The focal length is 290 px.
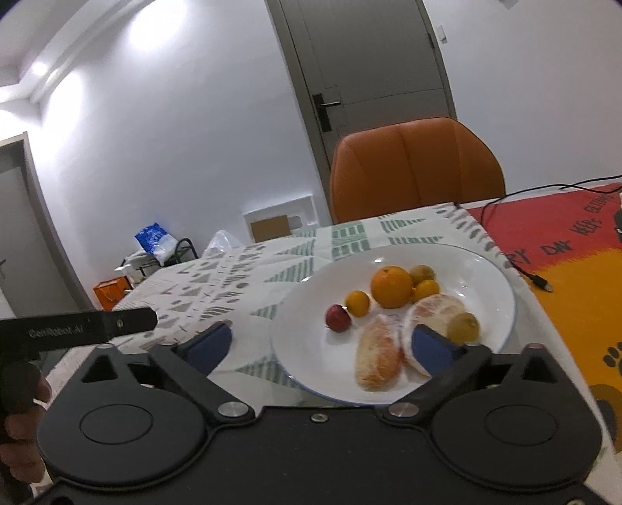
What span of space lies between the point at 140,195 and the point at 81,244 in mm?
1034

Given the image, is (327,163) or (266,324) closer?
(266,324)

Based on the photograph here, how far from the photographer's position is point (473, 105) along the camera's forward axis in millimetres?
1176

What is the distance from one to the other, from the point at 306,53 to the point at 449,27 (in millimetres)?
817

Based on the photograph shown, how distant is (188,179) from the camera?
5.775 ft

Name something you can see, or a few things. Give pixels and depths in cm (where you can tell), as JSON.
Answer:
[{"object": "white plate", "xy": [488, 272], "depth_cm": 22.9}, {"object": "red fruit", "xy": [337, 317], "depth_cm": 26.1}, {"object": "black cable", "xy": [540, 281]}]

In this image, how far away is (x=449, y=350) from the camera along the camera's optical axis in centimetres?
9.3

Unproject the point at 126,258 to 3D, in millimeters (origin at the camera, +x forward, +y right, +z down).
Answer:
(1837, -1445, 16)

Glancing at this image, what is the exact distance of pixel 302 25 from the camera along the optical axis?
4.251 ft

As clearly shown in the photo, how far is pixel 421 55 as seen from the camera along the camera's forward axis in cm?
131.0

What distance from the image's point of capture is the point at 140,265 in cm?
189.6

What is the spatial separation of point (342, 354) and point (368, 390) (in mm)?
52

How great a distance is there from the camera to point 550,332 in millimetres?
164

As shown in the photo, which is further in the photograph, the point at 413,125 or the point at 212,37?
the point at 212,37

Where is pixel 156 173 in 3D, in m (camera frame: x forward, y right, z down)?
(1.755, -1.144, -0.587)

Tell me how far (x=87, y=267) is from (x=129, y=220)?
90.1cm

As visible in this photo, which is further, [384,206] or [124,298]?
[384,206]

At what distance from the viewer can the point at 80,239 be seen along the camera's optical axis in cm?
205.1
